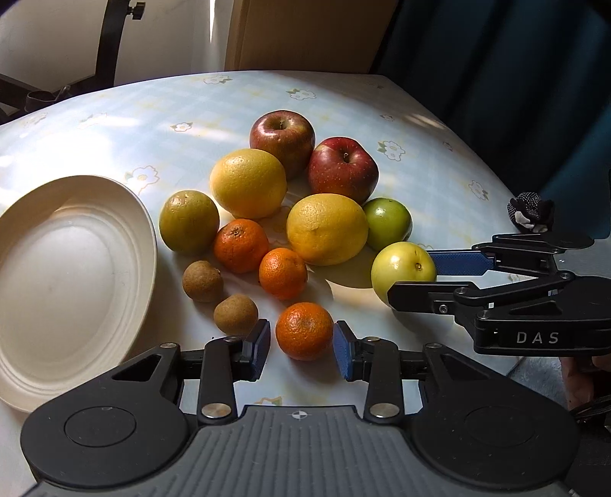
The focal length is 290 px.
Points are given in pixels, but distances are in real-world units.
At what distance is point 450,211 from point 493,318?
243 millimetres

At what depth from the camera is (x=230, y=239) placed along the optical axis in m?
0.188

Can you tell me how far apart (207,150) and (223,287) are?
0.165 meters

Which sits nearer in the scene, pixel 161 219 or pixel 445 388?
pixel 445 388

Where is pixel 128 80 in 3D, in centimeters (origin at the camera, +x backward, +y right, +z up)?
(-75.3, -64.1, 65.4)

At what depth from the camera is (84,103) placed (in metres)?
0.288

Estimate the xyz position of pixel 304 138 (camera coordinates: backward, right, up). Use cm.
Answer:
(-23.4, 0.2, 10.5)

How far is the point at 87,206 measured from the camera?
0.195m

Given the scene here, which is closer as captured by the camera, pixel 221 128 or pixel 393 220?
pixel 393 220

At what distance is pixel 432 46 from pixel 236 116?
47.4 centimetres

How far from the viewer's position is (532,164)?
378 millimetres

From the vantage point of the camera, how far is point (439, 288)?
14.6 cm

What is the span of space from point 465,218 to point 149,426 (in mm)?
365

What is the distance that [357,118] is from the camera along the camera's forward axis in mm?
377

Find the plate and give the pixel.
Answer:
(46, 267)

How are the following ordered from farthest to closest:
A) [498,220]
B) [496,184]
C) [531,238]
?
1. [496,184]
2. [498,220]
3. [531,238]

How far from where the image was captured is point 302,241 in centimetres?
19.6

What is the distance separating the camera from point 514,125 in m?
0.384
